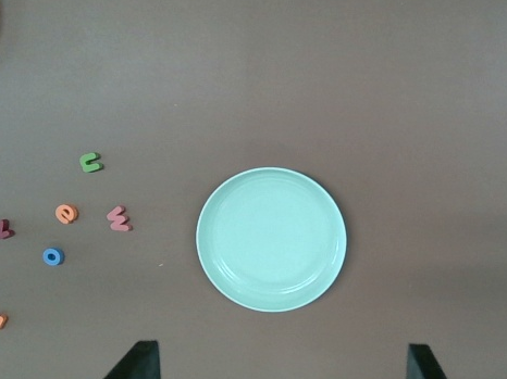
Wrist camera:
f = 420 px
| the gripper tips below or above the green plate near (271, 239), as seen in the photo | below |
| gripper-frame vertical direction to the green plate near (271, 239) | down |
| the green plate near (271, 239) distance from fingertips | 16.4 in |
